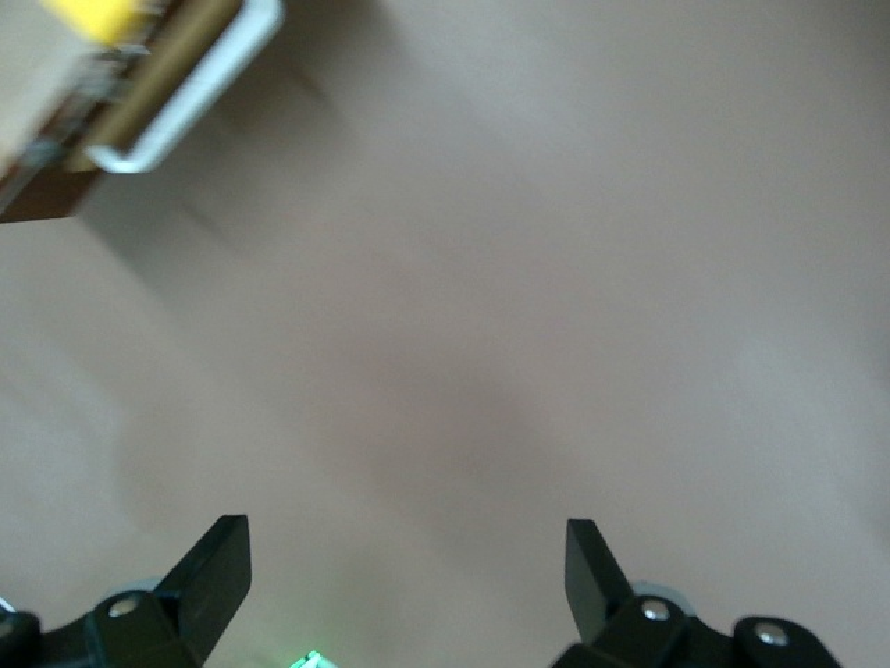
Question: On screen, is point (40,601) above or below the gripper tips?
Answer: Below.

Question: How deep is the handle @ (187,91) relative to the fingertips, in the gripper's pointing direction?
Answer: Around 230 millimetres.

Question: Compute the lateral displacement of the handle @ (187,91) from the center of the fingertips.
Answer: Left: 167 millimetres.

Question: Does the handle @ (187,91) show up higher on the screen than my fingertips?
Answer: Yes.

